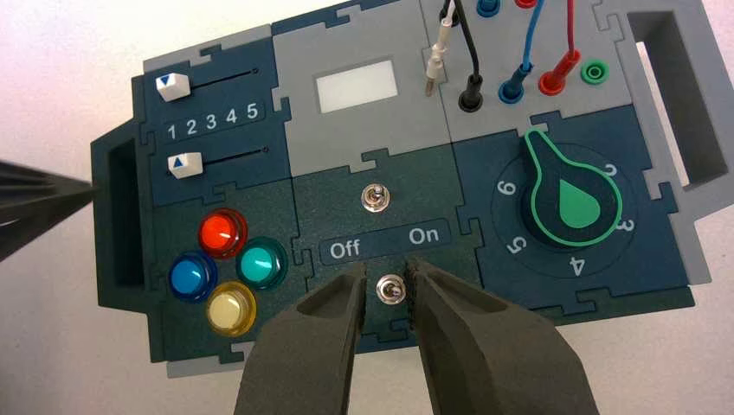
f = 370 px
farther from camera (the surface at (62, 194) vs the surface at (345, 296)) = surface at (62, 194)
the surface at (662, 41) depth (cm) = 22.0
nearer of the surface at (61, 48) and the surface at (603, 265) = surface at (603, 265)
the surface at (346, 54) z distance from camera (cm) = 24.5
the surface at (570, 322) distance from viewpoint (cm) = 20.0
